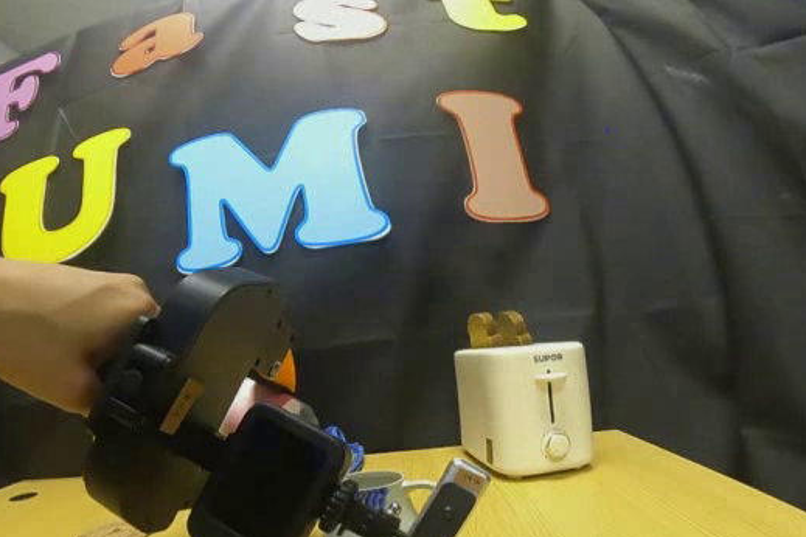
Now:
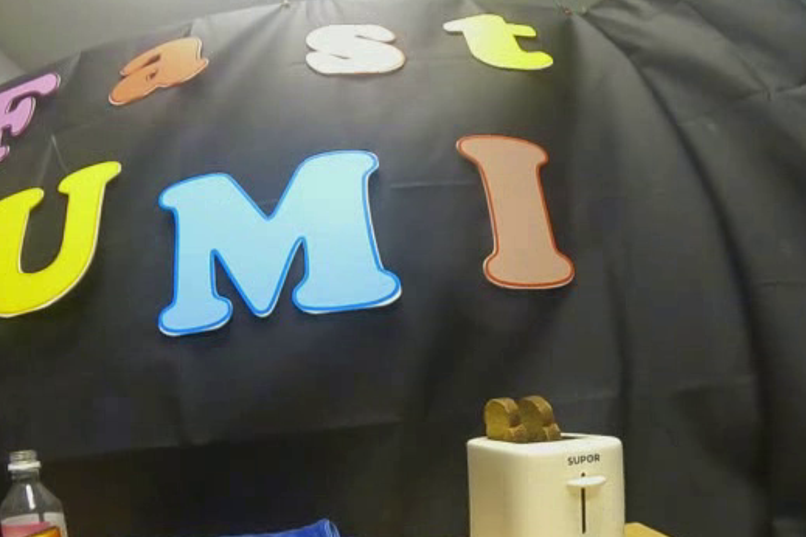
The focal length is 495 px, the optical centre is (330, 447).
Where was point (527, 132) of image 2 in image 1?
[503, 87]
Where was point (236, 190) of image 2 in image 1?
[239, 147]
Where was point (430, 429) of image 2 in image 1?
[423, 345]
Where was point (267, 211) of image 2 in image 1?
[268, 164]
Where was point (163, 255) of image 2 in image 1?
[177, 206]
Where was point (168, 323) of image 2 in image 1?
[185, 264]
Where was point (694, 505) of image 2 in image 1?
[668, 412]
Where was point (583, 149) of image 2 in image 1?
[556, 100]
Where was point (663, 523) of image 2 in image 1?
[640, 429]
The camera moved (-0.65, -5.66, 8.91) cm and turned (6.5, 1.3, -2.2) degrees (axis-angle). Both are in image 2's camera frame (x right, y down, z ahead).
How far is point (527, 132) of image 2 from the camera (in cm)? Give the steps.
In image 1: (503, 87)
Lens distortion: too large to triangulate
Depth by eye ≈ 63.2 cm
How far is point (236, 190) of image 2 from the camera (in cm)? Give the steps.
In image 1: (239, 147)
Lens distortion: too large to triangulate
Depth by eye ≈ 65.9 cm
